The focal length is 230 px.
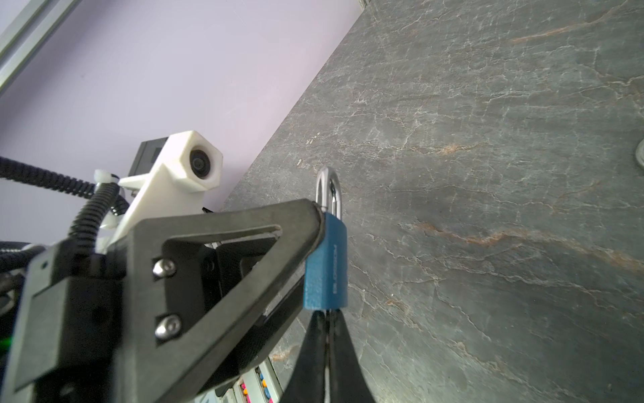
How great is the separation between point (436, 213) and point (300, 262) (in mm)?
217

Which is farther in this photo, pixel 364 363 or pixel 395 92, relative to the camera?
pixel 395 92

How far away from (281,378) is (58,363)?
68 millimetres

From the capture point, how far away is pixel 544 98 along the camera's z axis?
0.247 m

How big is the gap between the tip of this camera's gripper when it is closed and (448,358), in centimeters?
17.1

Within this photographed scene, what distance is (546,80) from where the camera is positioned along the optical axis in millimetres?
255

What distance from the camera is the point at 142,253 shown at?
0.091 metres

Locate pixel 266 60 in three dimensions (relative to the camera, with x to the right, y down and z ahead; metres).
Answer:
(-0.144, -0.303, 0.550)

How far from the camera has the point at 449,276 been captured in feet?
0.734

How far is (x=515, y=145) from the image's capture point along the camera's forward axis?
0.242 m

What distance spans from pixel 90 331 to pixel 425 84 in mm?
421

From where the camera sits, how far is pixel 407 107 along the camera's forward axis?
35.6 cm

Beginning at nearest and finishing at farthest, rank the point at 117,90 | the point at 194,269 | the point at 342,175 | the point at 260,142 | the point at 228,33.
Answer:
the point at 194,269 → the point at 342,175 → the point at 117,90 → the point at 228,33 → the point at 260,142

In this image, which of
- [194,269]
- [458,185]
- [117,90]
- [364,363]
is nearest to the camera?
[194,269]

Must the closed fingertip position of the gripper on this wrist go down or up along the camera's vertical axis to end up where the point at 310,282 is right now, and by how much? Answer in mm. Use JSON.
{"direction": "up", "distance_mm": 18}

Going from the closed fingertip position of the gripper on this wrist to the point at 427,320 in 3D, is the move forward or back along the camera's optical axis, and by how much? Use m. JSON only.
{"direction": "forward", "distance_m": 0.124}

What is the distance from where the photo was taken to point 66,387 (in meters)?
0.072

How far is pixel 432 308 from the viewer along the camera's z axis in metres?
0.220

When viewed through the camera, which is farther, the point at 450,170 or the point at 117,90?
the point at 117,90

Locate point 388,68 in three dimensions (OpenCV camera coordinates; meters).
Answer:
(0.118, -0.221, 0.427)

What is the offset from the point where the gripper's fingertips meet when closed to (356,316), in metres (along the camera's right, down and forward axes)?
(0.036, 0.081, 0.164)

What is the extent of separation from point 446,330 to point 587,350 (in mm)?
89

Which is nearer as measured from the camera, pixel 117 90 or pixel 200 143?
pixel 200 143

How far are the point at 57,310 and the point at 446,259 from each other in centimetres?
26.5

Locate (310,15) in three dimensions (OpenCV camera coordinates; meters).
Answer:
(-0.040, -0.423, 0.575)

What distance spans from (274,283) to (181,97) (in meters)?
0.541

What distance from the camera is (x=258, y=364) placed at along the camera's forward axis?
0.390 ft
